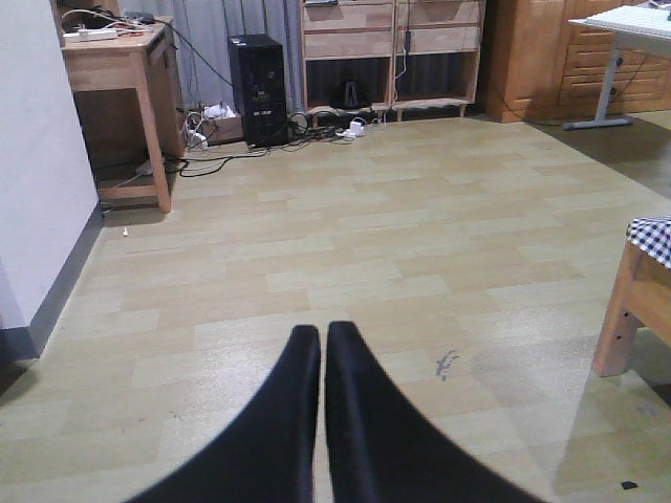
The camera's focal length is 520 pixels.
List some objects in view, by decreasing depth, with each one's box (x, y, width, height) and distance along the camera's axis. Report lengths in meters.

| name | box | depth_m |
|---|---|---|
| wooden drawer unit | [559, 71, 107, 35] | 3.478 |
| black bag | [329, 80, 42, 30] | 3.414 |
| gray curtain | [118, 0, 185, 110] | 3.389 |
| wooden drawer unit | [564, 44, 104, 32] | 3.383 |
| wooden cabinet | [483, 0, 188, 122] | 3.346 |
| wooden drawer unit | [396, 26, 83, 28] | 3.342 |
| wooden cabinet | [300, 0, 185, 114] | 3.318 |
| white power adapter | [337, 119, 28, 20] | 3.271 |
| wooden drawer unit | [304, 31, 88, 29] | 3.263 |
| wooden drawer unit | [303, 2, 90, 33] | 3.164 |
| white power adapter | [187, 130, 22, 20] | 3.128 |
| black computer tower | [229, 35, 58, 112] | 2.888 |
| white power adapter | [135, 159, 18, 17] | 2.765 |
| wooden desk | [62, 24, 123, 188] | 2.166 |
| wooden bench | [592, 217, 79, 159] | 1.198 |

